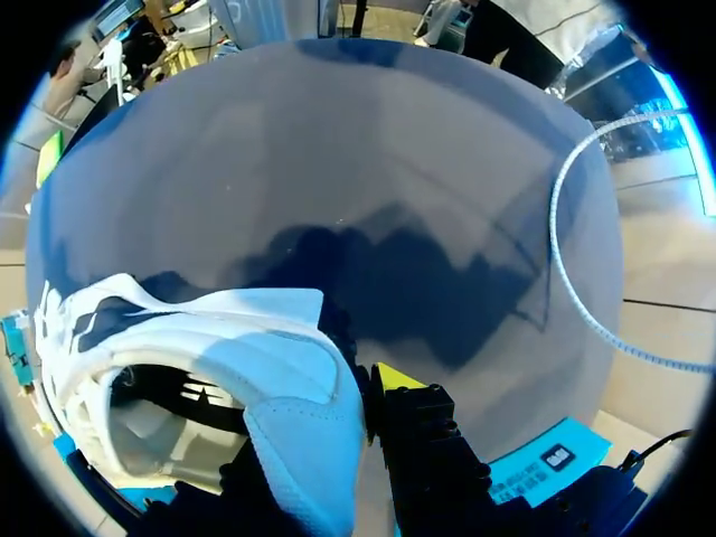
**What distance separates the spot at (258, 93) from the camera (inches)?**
7.7

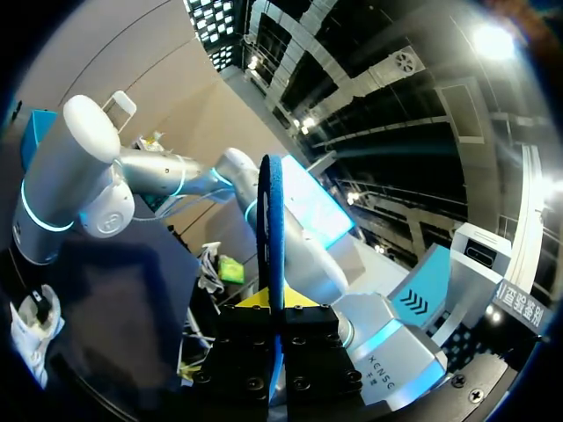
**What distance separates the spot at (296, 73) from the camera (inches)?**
174.4

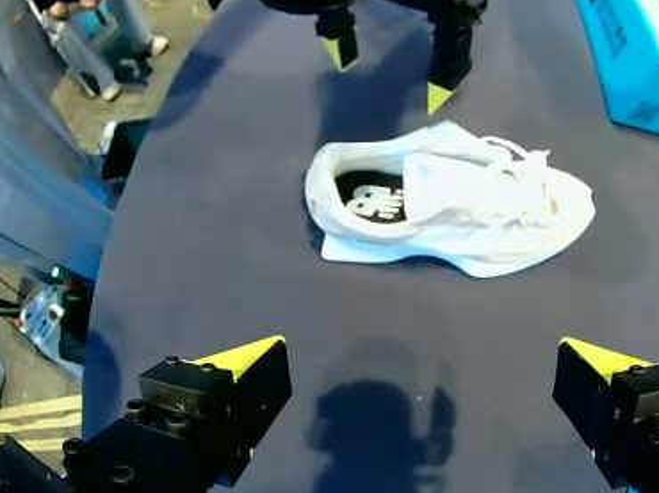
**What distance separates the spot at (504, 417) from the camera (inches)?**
12.2

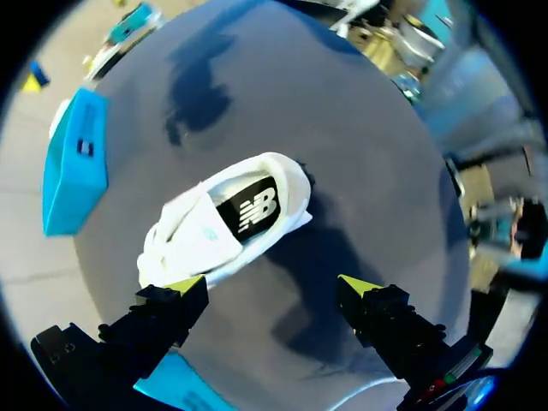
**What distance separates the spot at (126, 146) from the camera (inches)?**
11.3

